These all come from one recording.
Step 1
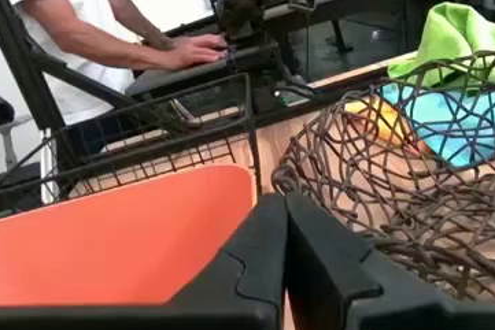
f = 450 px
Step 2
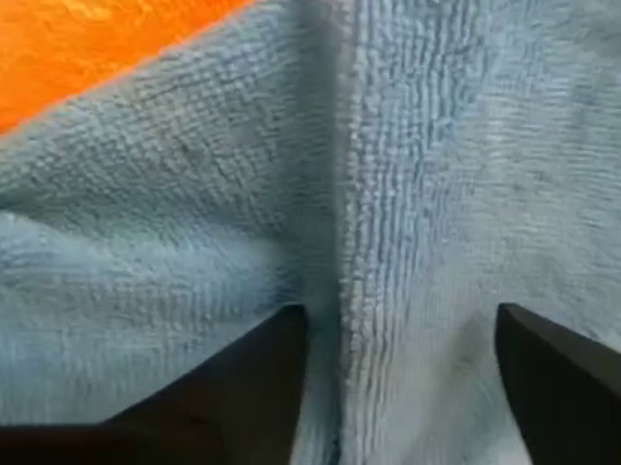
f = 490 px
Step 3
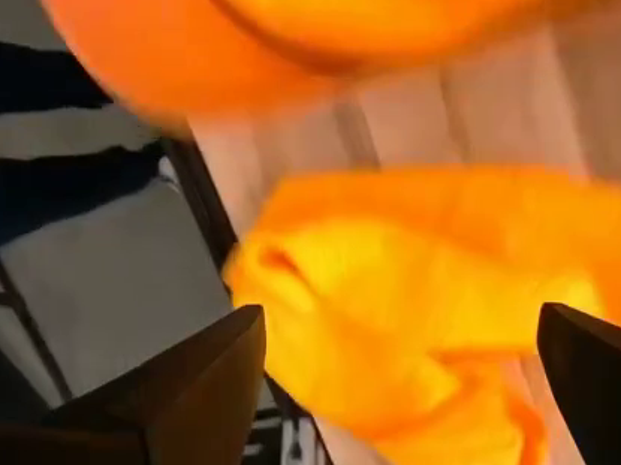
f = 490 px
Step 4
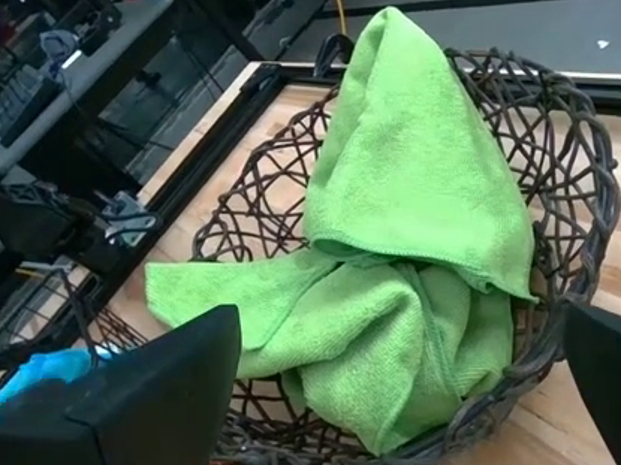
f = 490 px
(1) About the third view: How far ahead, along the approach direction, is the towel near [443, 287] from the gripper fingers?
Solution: About 3.9 inches
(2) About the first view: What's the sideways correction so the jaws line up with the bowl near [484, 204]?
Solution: Right by 7.7 inches
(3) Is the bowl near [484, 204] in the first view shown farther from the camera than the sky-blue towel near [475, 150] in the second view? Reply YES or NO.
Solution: YES
